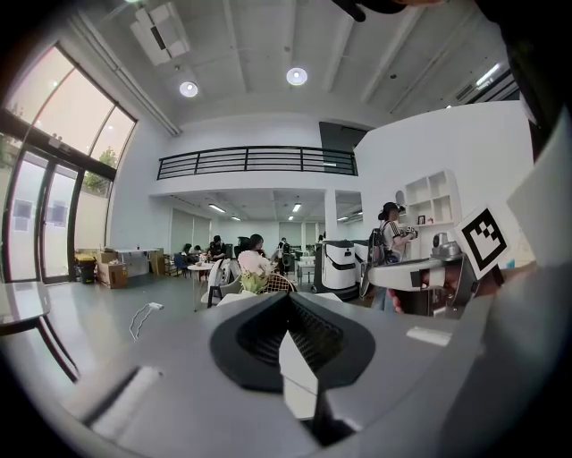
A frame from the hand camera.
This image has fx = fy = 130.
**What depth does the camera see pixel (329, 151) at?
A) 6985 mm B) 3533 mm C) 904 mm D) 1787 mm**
B

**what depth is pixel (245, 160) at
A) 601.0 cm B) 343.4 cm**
B

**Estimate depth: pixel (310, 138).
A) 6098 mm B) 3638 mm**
B

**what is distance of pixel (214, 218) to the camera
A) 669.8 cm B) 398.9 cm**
A

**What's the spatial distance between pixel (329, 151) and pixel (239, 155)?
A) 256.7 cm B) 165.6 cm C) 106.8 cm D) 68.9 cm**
A

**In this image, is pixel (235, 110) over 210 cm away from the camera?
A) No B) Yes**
B

